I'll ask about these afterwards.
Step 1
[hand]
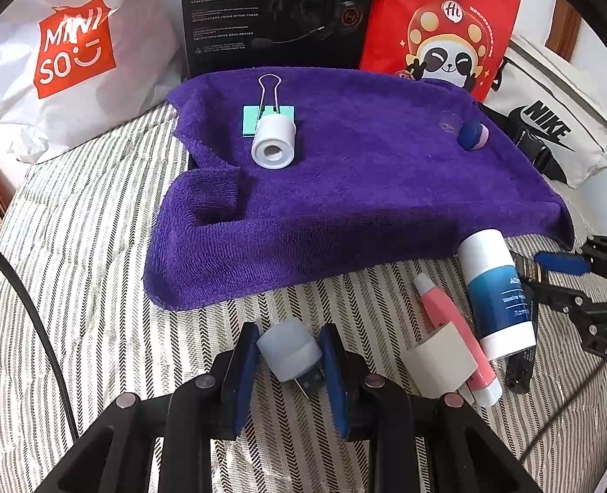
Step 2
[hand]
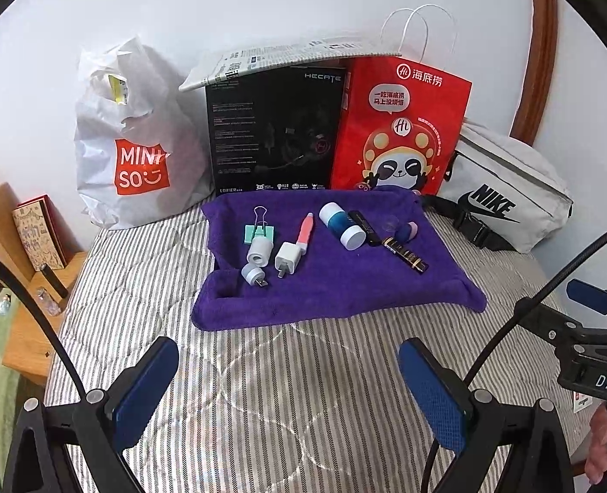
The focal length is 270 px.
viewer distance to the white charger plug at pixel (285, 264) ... 0.33 m
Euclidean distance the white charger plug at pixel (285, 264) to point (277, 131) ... 0.22 m
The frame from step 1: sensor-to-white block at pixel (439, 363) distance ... 0.10 m
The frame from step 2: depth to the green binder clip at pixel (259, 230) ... 0.38 m
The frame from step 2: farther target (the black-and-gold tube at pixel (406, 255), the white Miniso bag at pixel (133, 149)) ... the black-and-gold tube
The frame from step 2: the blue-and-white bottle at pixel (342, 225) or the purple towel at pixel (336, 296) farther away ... the blue-and-white bottle
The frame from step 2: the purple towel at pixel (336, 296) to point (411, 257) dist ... 0.16 m
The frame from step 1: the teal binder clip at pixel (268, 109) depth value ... 0.20 m
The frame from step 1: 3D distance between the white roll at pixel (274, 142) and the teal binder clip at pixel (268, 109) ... 0.06 m
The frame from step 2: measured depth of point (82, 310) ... 0.27 m
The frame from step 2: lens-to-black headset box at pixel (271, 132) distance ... 0.40 m
